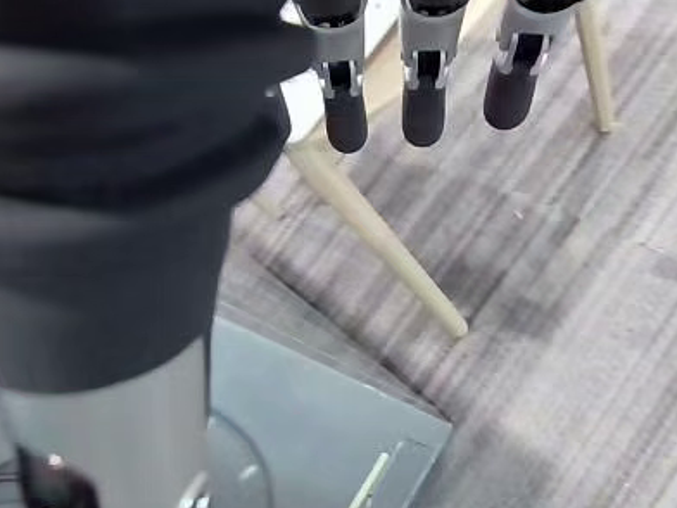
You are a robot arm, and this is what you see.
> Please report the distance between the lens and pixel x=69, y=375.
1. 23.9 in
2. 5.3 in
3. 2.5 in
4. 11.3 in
3.
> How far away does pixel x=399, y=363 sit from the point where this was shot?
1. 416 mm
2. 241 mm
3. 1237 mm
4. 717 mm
4.
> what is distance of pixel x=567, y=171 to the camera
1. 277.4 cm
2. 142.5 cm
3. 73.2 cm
3.
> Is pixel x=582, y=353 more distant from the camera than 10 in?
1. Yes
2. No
1.
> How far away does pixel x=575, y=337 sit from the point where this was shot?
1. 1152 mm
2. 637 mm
2.
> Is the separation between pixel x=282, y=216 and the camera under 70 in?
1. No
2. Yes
2.
